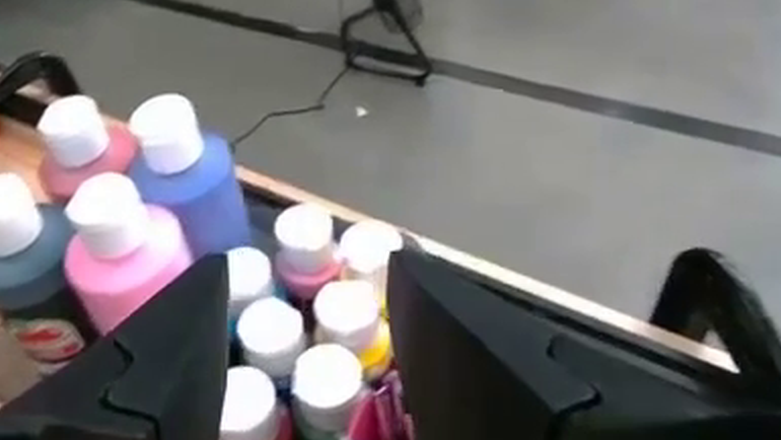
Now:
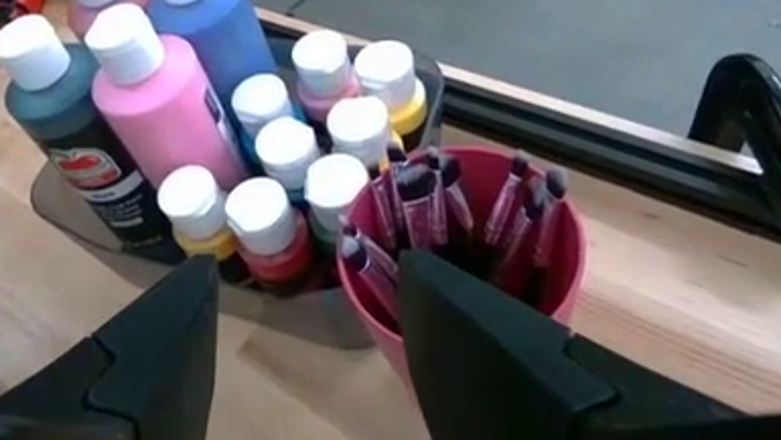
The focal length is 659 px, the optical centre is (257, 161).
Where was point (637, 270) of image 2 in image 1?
out of view
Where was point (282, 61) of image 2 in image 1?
[261, 227]
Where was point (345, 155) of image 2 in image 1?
[335, 345]
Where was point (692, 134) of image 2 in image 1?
[655, 320]
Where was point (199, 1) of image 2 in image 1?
[186, 170]
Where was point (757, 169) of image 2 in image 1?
[732, 366]
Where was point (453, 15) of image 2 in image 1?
[389, 159]
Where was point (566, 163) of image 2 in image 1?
hidden
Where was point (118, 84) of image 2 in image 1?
[98, 257]
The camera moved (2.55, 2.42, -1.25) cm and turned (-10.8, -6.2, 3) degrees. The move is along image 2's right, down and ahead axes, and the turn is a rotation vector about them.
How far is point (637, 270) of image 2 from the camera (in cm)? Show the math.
Same point in image 1: out of view, so can't triangulate
Estimated depth: about 31.4 cm
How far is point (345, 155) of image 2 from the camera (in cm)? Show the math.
Same point in image 1: (335, 345)
Lens distortion: small
Without the rotation = (335, 345) rotated by (10.8, 6.2, -3) degrees = (411, 212)
Disparity in x = 411 - 345 = 66 px
Pixels from centre = 411 - 257 = 154 px
Depth = (focal length * move right - pixels from centre * move ahead) / disparity = (659 * 2.55 - 154 * (-1.25)) / 66 = (1680.45 - (-192.5)) / 66 = 1872.95 / 66 = 28.4 cm
